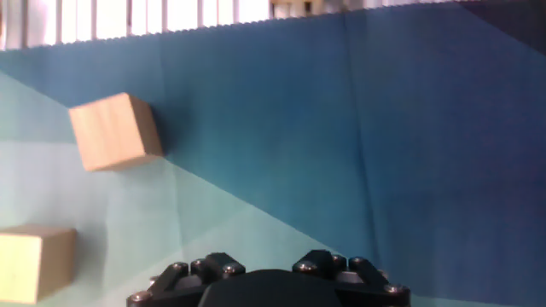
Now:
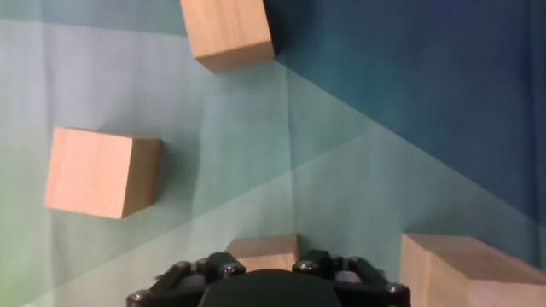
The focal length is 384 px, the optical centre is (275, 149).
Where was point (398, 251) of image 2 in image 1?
out of view
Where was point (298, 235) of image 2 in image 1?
out of view
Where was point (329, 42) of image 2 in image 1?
[208, 138]
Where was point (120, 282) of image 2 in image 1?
out of view
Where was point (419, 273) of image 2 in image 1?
out of view
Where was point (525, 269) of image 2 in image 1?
out of view
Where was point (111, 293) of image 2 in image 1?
out of view
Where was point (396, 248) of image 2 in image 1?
out of view
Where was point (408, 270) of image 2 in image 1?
out of view
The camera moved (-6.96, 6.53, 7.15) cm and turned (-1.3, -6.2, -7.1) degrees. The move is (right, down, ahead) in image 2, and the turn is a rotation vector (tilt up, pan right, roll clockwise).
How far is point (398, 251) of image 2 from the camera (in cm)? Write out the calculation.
Match in image 1: out of view, so can't triangulate
Estimated depth ≈ 33.2 cm
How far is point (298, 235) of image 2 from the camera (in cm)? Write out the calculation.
Match in image 1: out of view, so can't triangulate
Estimated depth ≈ 33.6 cm
